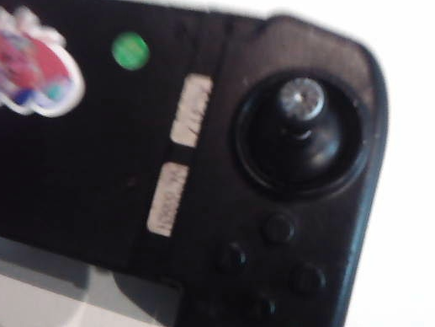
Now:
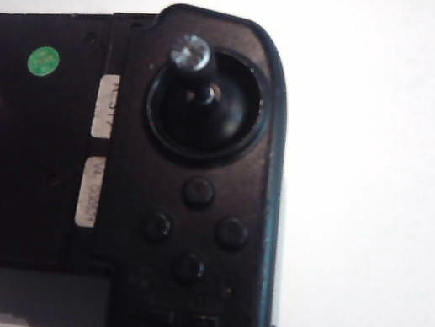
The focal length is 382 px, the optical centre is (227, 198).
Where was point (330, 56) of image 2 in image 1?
out of view
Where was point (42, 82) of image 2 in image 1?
moved
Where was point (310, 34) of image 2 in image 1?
out of view
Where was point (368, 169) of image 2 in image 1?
out of view
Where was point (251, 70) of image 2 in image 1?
moved
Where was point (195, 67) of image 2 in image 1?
moved
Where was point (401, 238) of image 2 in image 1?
out of view
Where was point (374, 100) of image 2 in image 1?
out of view
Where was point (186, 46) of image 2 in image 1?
moved
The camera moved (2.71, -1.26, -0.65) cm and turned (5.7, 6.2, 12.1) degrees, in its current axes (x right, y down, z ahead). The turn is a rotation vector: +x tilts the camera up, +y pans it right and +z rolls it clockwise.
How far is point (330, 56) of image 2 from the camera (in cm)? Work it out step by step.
In image 1: out of view, so can't triangulate
Depth by eye ≈ 13.8 cm
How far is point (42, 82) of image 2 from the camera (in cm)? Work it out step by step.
In image 1: it moved, so can't triangulate
Depth by eye ≈ 12.0 cm
